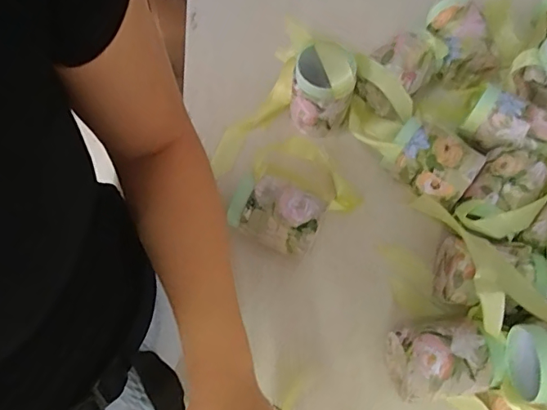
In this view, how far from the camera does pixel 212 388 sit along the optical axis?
0.315m

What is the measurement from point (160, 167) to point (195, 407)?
0.171m

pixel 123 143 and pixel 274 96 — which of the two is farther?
pixel 274 96

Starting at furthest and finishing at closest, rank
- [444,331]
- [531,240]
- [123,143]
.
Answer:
[531,240]
[444,331]
[123,143]

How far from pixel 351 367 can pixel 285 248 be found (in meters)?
0.147

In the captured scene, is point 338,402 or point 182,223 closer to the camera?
point 182,223

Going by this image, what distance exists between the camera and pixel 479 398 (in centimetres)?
47.4

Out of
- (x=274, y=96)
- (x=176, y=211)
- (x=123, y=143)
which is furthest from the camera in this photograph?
(x=274, y=96)

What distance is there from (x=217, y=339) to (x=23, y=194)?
164 millimetres

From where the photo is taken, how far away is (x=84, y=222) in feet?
1.062

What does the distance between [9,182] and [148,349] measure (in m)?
0.173

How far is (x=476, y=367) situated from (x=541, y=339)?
0.229 ft

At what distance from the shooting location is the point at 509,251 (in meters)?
0.493

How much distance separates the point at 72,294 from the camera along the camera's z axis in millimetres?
326

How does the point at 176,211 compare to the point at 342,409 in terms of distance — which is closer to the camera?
the point at 176,211

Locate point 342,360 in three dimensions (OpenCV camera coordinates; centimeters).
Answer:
(7.5, 16.9, 50.1)

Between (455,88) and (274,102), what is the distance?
0.787ft

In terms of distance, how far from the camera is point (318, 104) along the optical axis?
0.545 metres

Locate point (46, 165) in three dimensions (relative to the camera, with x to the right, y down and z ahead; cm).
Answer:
(-15.0, -2.6, 31.3)

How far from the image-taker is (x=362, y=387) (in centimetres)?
48.8

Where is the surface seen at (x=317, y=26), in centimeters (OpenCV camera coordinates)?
(6.3, -25.3, 68.4)

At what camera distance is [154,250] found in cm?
34.8

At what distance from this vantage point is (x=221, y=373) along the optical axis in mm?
317
